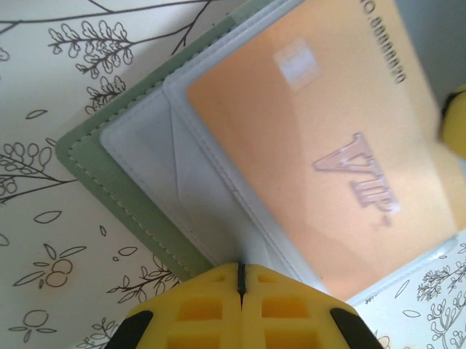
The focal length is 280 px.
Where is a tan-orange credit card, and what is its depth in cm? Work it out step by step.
Pixel: (321, 109)
Opposite edges: (263, 202), (426, 84)
Apparent span = sqrt((426 - 263)^2 + (202 - 84)^2) = 201 px
Physical span ≈ 5.3 cm
Depth = focal length * physical span / apparent span = 280 * 5.3 / 201 = 7.4 cm
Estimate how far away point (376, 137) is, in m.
0.08
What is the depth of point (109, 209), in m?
0.08
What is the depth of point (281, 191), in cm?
8.0
